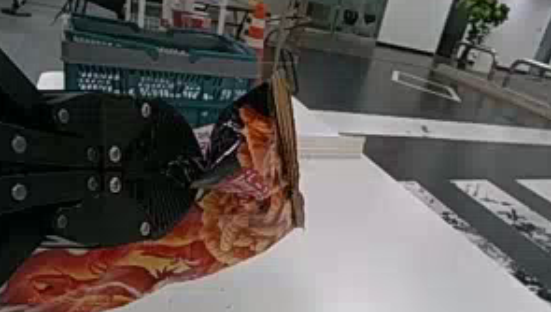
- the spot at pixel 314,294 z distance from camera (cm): 43.0
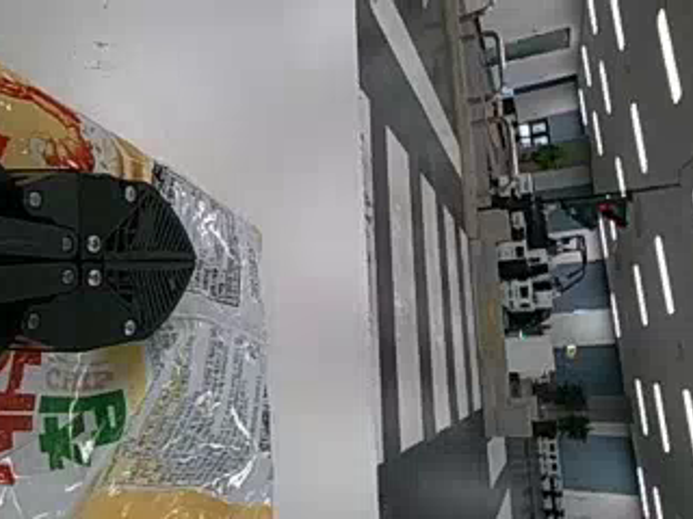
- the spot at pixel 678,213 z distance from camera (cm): 640.6
